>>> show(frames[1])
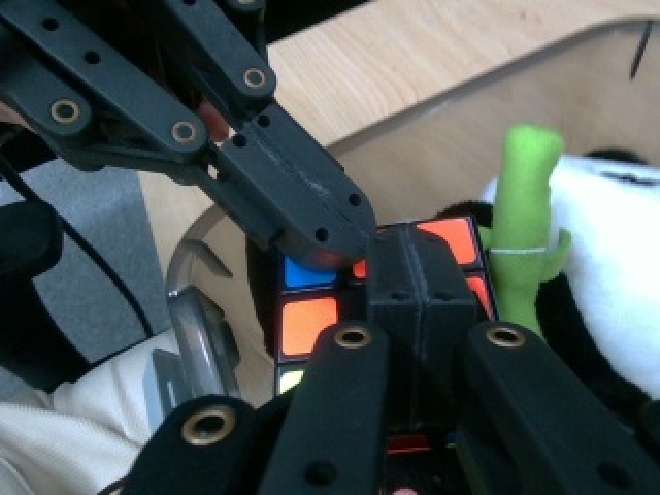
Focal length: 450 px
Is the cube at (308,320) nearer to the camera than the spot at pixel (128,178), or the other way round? The cube at (308,320)
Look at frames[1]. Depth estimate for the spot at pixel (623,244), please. 14.9 cm
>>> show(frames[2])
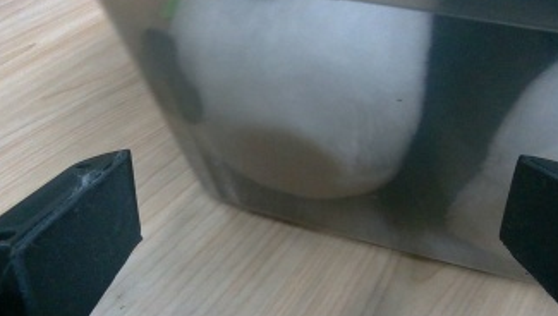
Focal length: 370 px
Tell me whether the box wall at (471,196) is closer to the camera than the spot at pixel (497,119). No
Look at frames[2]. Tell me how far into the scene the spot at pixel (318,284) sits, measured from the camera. 15.3 cm
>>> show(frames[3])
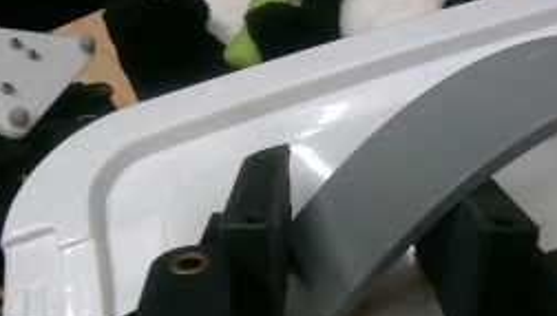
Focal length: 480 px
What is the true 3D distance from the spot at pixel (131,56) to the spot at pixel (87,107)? 5.6 cm
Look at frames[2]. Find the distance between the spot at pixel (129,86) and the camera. 23.1 cm
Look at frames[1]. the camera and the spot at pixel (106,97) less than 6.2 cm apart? No
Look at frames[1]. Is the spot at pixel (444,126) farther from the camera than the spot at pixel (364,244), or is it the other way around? The spot at pixel (444,126)
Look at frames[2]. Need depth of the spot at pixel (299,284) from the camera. 15.4 cm
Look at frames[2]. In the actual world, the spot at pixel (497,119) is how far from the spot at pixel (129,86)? 20.8 cm
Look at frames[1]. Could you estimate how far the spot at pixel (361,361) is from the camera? 6.4 cm
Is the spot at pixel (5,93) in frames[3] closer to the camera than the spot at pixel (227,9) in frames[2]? No
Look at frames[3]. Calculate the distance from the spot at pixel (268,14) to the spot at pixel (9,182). 13.7 cm
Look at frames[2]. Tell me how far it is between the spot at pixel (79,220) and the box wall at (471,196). 9.8 cm
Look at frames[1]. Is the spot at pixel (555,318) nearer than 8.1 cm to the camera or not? No
